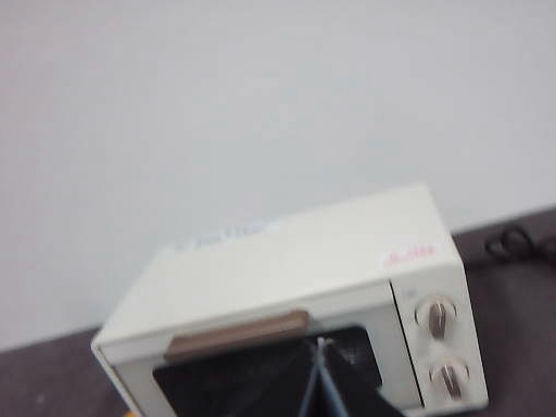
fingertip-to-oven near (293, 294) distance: 31 centimetres
